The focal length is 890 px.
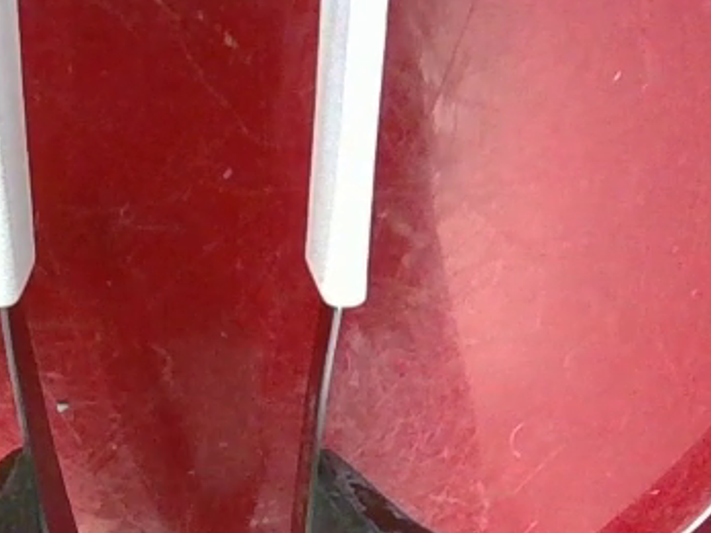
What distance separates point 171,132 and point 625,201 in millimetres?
77

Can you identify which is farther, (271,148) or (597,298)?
(597,298)

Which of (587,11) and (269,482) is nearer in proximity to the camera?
(587,11)

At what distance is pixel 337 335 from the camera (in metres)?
0.160

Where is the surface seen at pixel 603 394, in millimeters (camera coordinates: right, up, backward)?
(46, -25, -177)

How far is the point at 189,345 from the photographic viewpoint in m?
0.158

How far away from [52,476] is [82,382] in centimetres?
2.0

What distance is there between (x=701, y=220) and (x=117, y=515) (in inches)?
4.70

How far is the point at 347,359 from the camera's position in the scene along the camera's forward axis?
0.542 feet

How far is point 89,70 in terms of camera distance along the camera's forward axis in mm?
137

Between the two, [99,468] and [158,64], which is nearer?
[158,64]

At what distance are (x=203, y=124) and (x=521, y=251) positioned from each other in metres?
0.059

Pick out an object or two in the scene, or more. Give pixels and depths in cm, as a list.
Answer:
- big red tray (636, 165): 16.0 cm

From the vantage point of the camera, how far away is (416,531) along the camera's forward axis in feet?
0.348

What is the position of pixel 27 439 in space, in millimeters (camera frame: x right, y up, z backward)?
(-56, -29, -143)

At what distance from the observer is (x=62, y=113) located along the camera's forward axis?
0.138 meters

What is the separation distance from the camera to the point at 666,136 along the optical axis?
15.9 centimetres

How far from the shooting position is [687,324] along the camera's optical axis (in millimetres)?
174
